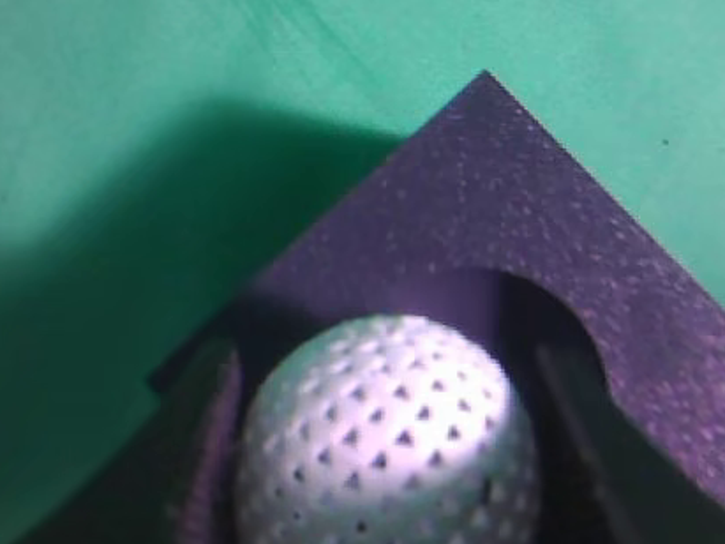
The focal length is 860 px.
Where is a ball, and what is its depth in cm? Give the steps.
Pixel: (387, 477)
Endpoints: (240, 466), (537, 466)
Size in the image = 537 - 240 = 297 px
True size ~ 3.4 cm
Distance from the camera = focal length * true size / size in the image = 860 * 3.4 / 297 = 9.8 cm
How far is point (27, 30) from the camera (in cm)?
26.3
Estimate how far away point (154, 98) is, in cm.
25.5
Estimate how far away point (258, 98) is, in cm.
25.2
